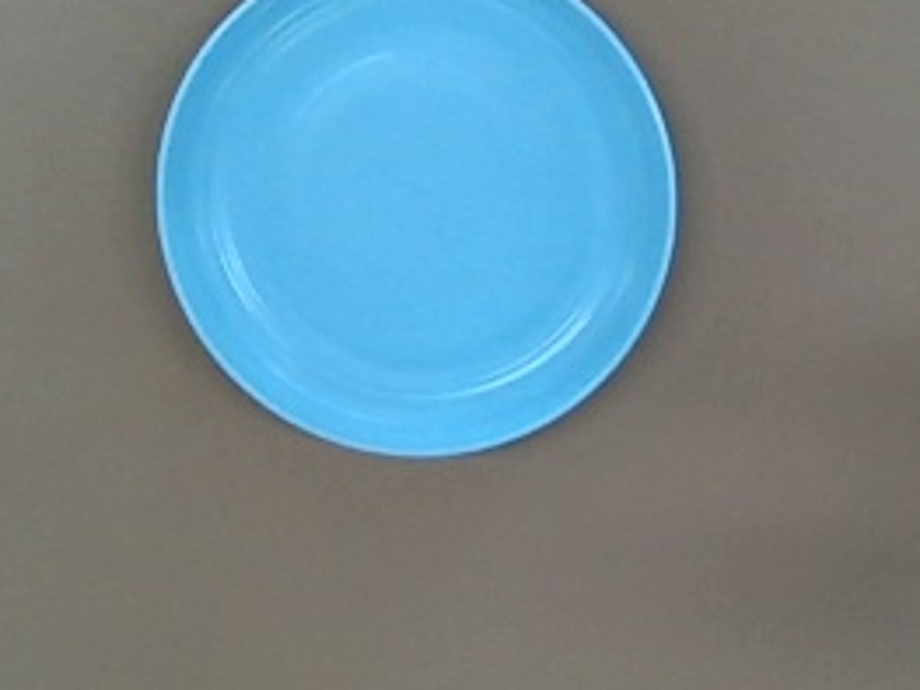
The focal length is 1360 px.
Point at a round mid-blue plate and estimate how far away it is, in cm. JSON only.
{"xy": [418, 169], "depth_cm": 53.5}
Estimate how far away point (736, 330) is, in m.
0.554
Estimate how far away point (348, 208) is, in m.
0.538
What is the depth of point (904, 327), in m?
0.553
